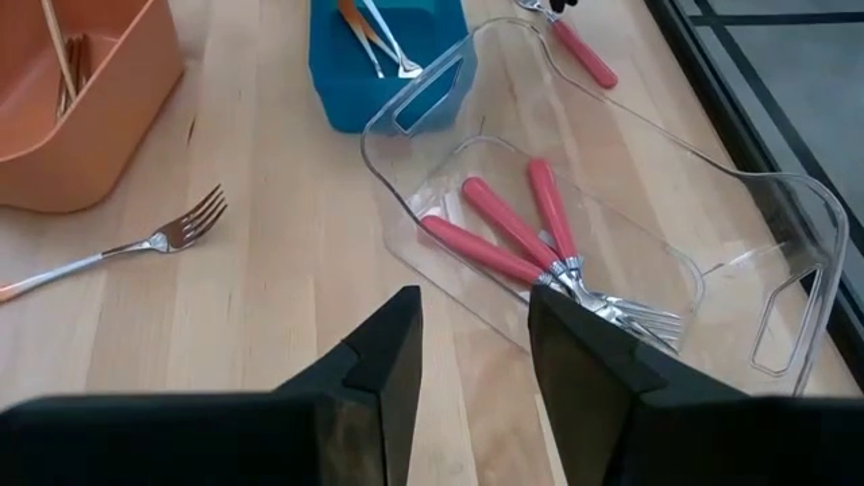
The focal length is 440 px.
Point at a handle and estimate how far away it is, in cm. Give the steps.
Pixel: (466, 243)
Endpoints: (421, 221), (537, 279)
Size in pixels = √((537 - 421)² + (279 - 221)²) = 130 px
Actual size ≈ 9.6 cm
Depth = focal length × actual size / size in pixels = 440 × 9.6 / 130 = 32.5 cm
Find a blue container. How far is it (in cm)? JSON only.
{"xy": [427, 24], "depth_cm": 44.9}
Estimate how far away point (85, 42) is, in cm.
38.9
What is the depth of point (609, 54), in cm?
45.7
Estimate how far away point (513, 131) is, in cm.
39.6
